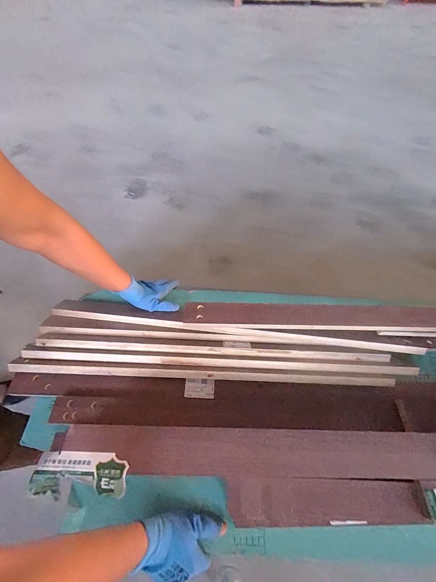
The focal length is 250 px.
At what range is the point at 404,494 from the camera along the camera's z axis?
0.41 m

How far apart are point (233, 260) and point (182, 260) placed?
31.0 cm

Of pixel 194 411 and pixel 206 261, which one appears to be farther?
pixel 206 261

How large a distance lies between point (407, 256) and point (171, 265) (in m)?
1.40

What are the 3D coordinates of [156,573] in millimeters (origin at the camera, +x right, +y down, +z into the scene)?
(-94, 430, 378)

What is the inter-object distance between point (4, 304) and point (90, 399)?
1101 mm

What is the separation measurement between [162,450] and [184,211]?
145.1cm

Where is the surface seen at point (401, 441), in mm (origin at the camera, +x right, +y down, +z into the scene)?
(274, 224, 371)

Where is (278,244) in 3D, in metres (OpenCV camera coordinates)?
(0.368, -0.282, 1.521)

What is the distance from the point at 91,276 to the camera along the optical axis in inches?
18.39

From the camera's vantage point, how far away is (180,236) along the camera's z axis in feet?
5.14

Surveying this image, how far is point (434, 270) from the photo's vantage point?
1.45 meters

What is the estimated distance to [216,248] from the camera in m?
1.53

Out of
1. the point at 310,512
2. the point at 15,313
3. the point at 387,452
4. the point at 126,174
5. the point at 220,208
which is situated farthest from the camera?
the point at 126,174

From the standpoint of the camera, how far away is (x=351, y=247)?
1.62 meters

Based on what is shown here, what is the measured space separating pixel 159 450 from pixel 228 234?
1.33 meters

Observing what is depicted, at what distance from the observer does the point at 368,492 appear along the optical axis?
16.23 inches

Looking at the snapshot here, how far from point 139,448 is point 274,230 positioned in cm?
143.1

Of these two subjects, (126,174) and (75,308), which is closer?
(75,308)

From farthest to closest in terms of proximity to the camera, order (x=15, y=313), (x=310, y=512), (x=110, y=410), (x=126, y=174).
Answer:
1. (x=126, y=174)
2. (x=15, y=313)
3. (x=110, y=410)
4. (x=310, y=512)

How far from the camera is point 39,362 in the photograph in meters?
0.53

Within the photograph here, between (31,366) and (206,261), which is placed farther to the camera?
(206,261)

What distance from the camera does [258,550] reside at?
0.40 m
